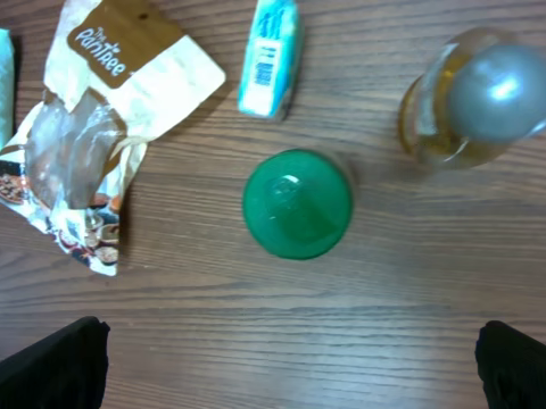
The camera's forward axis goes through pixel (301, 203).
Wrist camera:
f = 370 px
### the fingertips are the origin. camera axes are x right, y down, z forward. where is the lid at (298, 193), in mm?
(-2, -40, 119)

